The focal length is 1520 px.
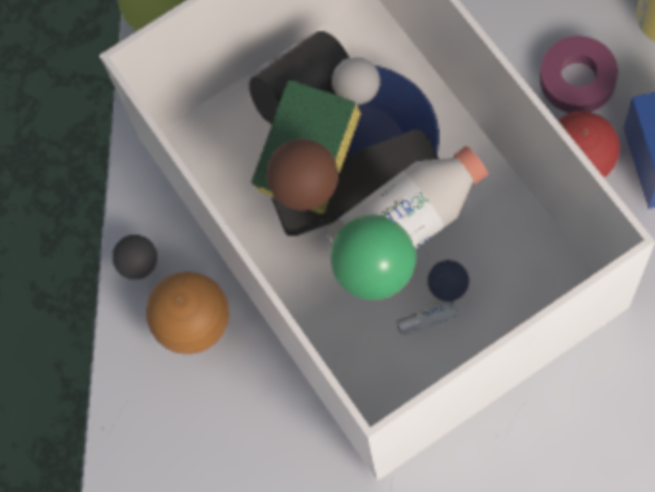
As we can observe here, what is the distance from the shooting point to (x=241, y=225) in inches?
52.93

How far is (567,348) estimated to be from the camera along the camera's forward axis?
4.219 ft

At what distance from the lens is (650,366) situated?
4.200 feet

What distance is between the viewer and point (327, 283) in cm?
132.1

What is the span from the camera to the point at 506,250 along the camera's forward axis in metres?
1.319

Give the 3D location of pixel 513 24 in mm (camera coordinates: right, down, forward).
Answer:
(170, -203, 1393)

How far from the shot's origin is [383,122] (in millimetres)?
1363

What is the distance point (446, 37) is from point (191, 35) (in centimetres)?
21.5

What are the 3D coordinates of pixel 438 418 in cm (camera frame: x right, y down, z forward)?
(8.8, 13.6, 120.0)

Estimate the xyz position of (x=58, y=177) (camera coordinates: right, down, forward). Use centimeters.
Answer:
(-37.0, -9.4, 209.4)

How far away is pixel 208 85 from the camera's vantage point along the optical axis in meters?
1.365

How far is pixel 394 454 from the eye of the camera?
121.5 centimetres

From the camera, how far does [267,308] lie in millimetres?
1222
